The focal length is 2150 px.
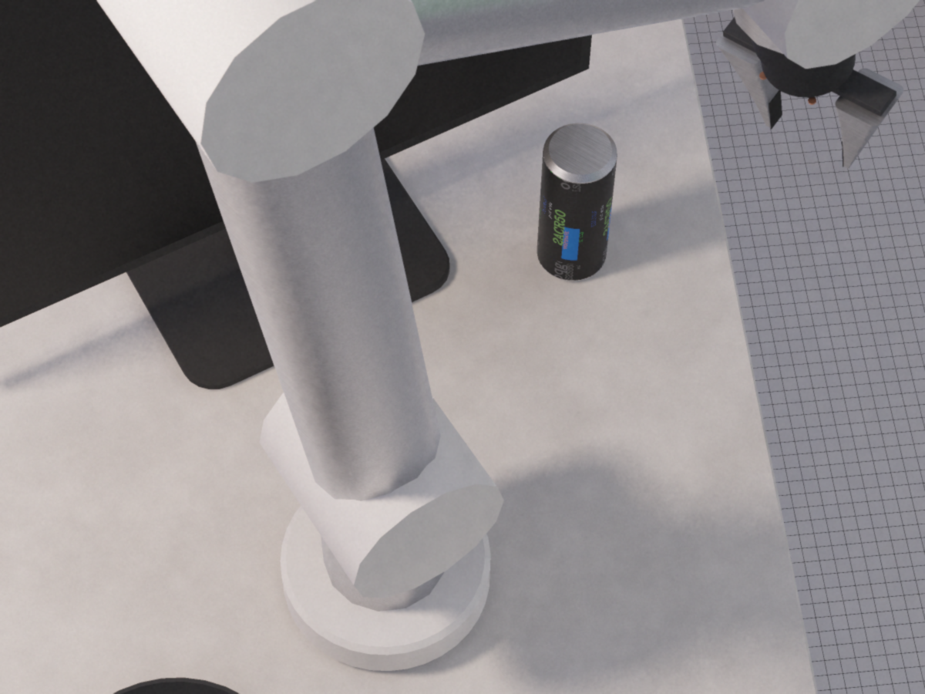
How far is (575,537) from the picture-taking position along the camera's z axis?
151.9cm

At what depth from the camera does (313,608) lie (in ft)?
4.761

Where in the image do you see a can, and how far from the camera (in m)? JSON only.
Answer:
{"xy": [576, 200], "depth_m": 1.540}

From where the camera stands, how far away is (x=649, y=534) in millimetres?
1521

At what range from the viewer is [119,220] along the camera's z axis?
1.496m

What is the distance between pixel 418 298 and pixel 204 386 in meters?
0.175

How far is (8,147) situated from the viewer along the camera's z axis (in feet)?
4.515

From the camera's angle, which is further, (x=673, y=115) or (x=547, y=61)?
(x=673, y=115)

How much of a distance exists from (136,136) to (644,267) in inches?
16.50

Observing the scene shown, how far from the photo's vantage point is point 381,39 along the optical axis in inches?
36.07

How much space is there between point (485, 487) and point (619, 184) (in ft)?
1.397

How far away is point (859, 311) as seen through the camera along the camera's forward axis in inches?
100.26

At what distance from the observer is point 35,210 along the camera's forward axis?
144.0cm

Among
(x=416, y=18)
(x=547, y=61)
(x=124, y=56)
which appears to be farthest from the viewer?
(x=547, y=61)

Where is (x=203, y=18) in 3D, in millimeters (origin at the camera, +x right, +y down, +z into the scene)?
(-106, -134, 881)

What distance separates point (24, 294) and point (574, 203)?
394 mm

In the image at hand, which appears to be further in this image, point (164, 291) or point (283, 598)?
point (164, 291)

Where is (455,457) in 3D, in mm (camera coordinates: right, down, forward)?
(-4, 68, 1326)
